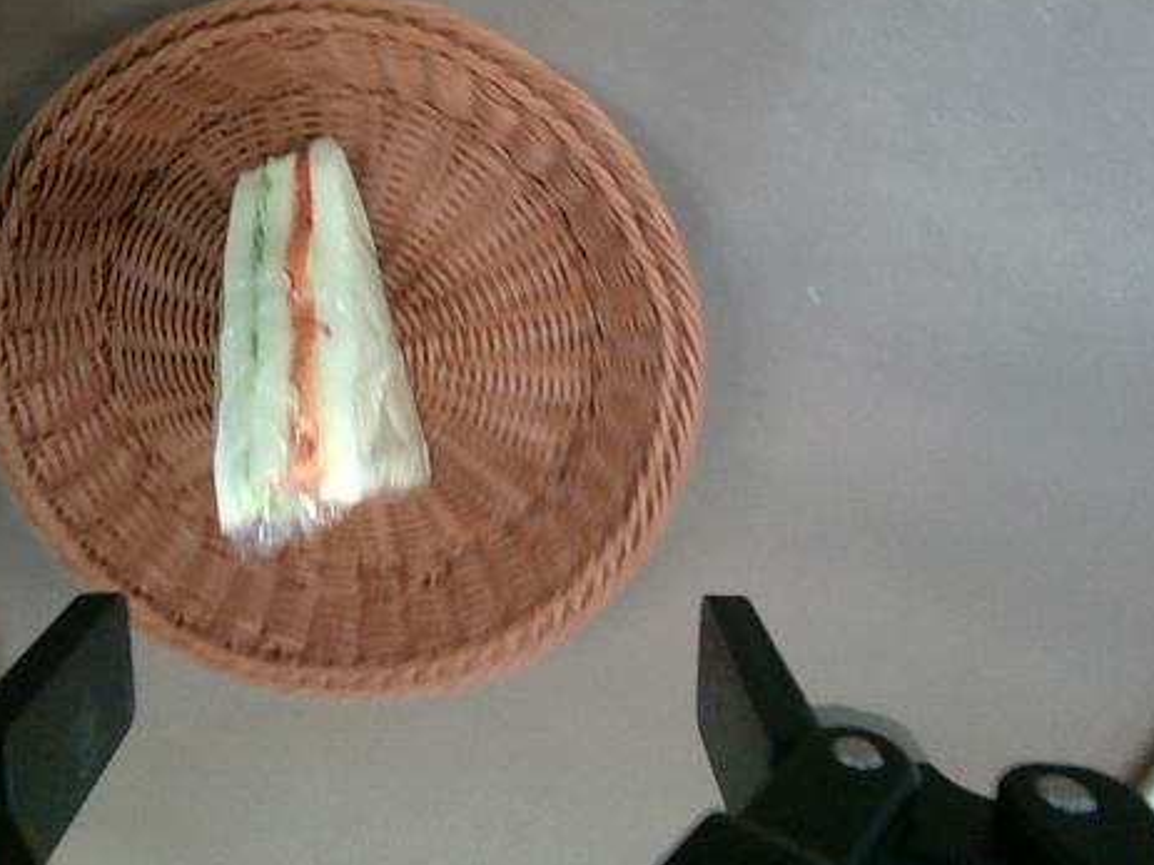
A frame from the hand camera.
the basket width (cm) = 28.9
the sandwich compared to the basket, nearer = sandwich
